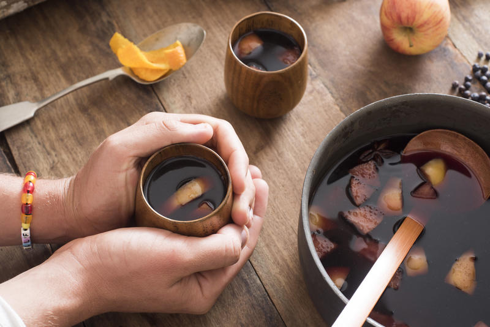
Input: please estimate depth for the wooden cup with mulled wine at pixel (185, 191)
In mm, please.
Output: 556 millimetres.
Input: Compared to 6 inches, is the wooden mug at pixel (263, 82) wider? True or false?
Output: False.
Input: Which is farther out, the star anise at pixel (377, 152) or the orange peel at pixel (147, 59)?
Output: The orange peel.
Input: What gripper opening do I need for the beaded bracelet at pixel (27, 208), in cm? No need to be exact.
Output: 1 centimetre.
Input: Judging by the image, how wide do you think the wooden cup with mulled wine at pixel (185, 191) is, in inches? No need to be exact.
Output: 3 inches.
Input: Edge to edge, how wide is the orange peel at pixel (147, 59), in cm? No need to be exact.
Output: 3 centimetres.
